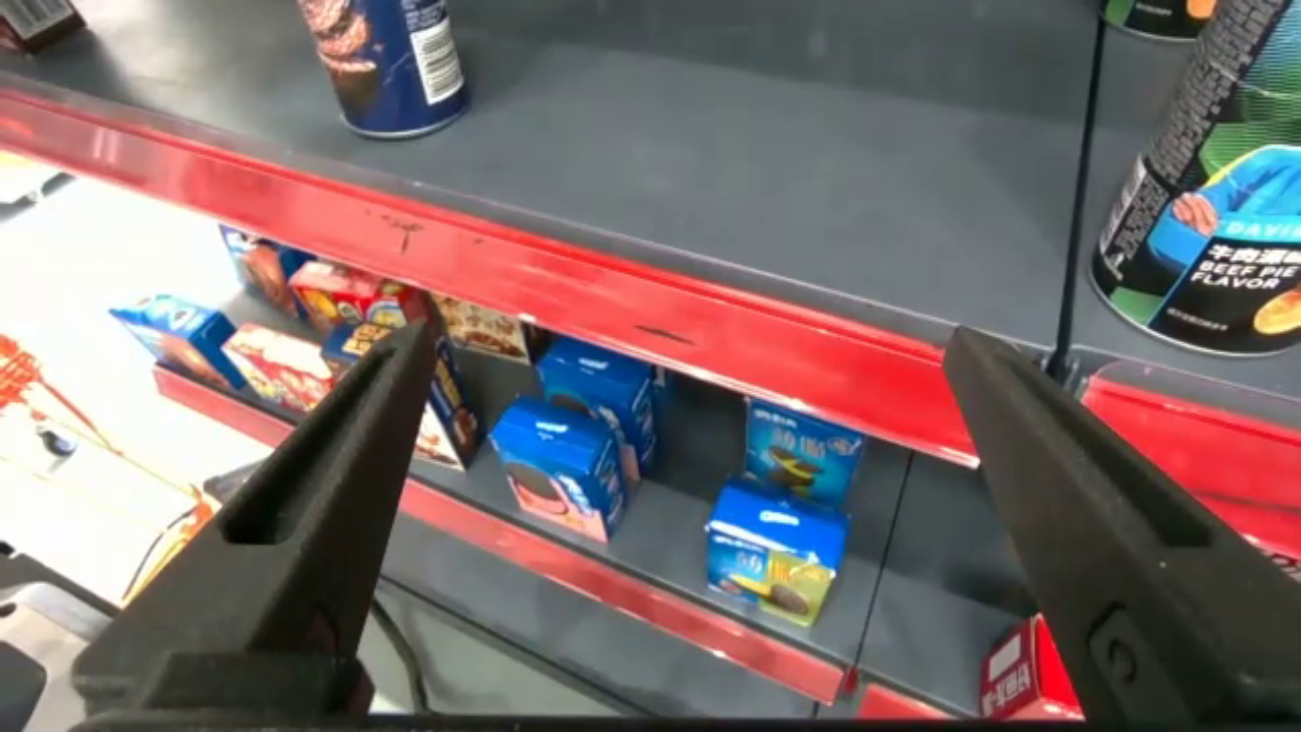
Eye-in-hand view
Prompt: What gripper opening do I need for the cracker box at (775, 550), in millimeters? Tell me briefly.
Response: Edge to edge, the cracker box at (775, 550) spans 93 millimeters.

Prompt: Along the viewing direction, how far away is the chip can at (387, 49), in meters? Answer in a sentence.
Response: Along the camera's viewing axis, the chip can at (387, 49) is 0.297 meters out.

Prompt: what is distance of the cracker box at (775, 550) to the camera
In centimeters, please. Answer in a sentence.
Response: Looking through the camera, the cracker box at (775, 550) is about 47.6 centimeters away.

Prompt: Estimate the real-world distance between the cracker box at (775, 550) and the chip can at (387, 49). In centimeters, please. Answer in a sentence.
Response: In the real scene, the cracker box at (775, 550) and the chip can at (387, 49) are separated by 38.7 centimeters, point to point.

